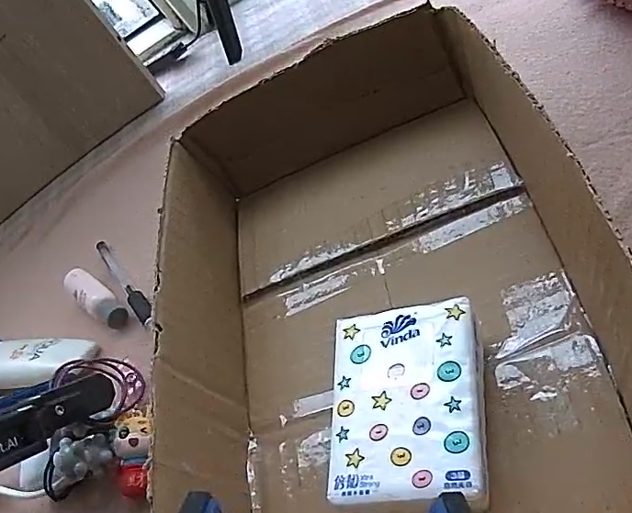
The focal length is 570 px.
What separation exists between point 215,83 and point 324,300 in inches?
11.21

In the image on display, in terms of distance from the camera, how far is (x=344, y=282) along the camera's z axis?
27.2cm

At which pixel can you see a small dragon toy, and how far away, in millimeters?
(134, 450), 265 millimeters

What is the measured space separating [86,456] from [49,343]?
0.092 meters

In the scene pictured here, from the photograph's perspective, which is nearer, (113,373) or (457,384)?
(457,384)

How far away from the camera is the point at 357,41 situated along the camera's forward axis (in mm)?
284

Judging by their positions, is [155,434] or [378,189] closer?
[155,434]

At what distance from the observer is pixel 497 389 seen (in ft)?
0.669

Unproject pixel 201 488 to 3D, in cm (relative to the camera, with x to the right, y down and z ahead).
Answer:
(-4.4, 8.7, 19.9)

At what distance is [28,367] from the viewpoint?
0.324 meters

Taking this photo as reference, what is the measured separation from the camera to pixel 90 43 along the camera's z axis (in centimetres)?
46.8

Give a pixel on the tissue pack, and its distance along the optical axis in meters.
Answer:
[408,408], 0.183 meters

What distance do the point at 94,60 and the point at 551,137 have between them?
43.0cm

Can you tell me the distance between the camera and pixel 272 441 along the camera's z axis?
0.781 feet

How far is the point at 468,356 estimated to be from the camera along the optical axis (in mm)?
185

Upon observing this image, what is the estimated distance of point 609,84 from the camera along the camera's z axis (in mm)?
271

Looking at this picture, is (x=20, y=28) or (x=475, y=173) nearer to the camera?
(x=475, y=173)

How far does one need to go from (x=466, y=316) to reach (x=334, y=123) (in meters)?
0.160

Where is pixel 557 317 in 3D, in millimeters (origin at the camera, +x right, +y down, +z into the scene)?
(95, 22, 210)
